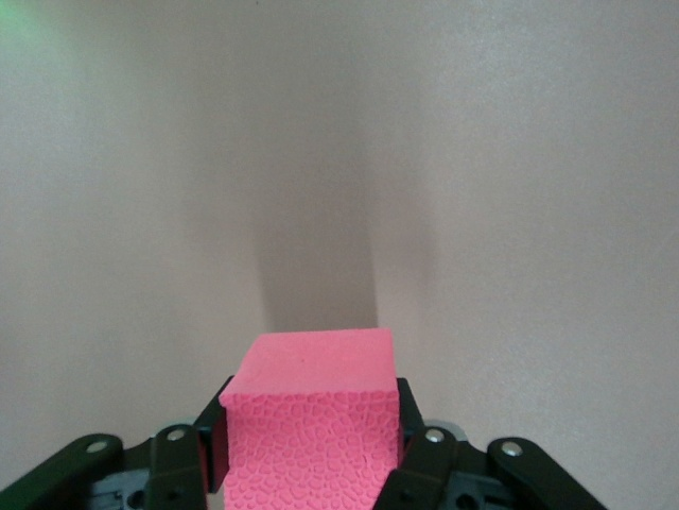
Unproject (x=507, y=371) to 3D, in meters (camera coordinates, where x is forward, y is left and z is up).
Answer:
(0.224, -0.090, -0.061)

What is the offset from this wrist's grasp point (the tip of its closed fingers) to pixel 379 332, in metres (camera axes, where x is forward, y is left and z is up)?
(0.010, -0.026, 0.032)

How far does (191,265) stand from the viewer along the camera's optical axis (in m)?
0.261

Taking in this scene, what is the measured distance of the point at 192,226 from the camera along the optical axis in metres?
0.259

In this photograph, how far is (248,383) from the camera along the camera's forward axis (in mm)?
135

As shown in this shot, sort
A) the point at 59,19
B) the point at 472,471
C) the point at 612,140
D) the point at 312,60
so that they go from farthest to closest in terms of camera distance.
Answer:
the point at 59,19, the point at 312,60, the point at 612,140, the point at 472,471

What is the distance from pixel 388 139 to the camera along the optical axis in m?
0.232

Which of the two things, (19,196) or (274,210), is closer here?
(274,210)

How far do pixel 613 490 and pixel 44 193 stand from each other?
393 mm

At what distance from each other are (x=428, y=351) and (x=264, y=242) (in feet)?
0.378

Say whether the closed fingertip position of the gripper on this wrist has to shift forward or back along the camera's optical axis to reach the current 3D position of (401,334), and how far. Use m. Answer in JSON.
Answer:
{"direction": "forward", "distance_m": 0.071}

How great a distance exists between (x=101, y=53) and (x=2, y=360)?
0.745 feet

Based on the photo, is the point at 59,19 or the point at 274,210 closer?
the point at 274,210

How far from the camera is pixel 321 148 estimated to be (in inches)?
9.45

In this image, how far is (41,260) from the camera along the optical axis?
0.284 metres

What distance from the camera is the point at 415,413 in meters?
0.130

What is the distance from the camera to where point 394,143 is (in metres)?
0.232

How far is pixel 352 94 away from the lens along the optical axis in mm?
235

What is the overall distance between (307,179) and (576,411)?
0.196m

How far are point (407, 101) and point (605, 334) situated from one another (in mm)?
163

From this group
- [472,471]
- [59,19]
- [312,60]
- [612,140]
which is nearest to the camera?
[472,471]

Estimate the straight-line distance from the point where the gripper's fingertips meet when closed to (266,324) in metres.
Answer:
0.098

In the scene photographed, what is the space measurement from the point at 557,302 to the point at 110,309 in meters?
0.276

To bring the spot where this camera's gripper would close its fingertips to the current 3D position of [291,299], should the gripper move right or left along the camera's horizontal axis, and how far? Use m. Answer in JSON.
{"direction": "left", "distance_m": 0.021}

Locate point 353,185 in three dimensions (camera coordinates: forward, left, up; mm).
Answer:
(237, -6, 43)

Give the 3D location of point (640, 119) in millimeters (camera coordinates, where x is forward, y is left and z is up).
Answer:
(206, -150, 71)

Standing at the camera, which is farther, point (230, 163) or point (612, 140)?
point (230, 163)
